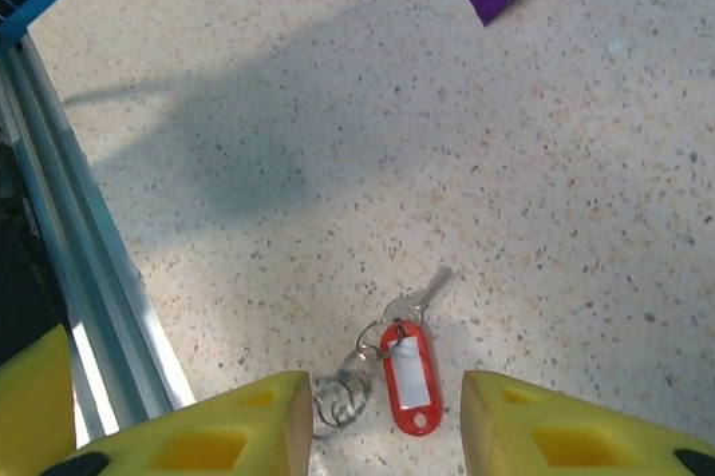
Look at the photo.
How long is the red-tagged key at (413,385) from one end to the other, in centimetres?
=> It's about 4.8cm long.
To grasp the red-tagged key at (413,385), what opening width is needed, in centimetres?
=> Somewhere near 2.2cm.
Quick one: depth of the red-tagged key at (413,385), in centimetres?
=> Roughly 22.9cm.
